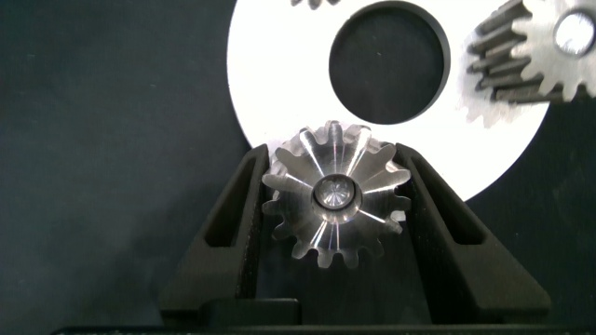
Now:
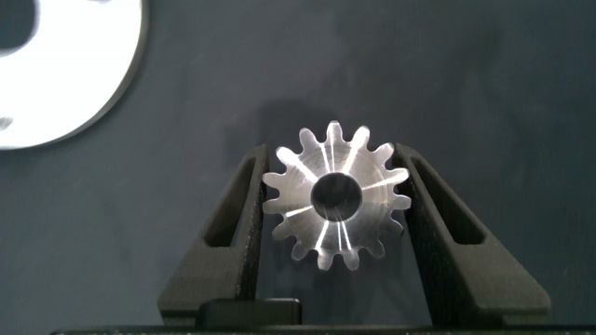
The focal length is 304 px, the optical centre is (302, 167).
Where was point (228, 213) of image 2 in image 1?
on the gripper
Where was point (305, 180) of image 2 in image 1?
moved
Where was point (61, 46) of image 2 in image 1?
[433, 142]
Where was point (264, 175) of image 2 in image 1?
on the gripper
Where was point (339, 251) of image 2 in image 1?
on the gripper
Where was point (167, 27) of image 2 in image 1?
[538, 153]
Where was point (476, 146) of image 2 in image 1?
out of view
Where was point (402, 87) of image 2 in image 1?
out of view
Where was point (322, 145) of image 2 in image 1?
moved
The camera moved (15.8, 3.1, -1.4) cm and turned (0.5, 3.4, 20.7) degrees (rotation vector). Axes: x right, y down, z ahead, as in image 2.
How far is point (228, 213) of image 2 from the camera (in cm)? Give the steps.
Same point in image 1: it moves with the camera, so can't triangulate
Depth ≈ 8.7 cm
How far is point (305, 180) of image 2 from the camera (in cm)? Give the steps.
Same point in image 1: it moved, so can't triangulate
Depth ≈ 9.7 cm
